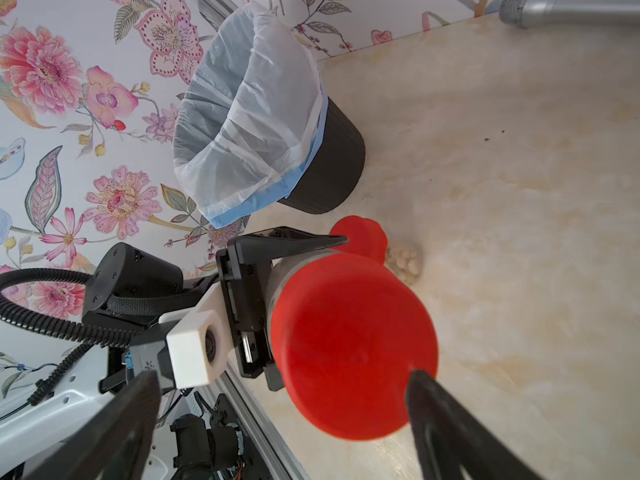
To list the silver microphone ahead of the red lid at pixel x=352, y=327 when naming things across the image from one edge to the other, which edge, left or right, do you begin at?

right

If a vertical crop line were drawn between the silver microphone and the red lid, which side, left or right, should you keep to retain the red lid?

left

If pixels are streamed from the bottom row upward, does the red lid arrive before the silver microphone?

yes

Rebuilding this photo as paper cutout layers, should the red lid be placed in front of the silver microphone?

yes

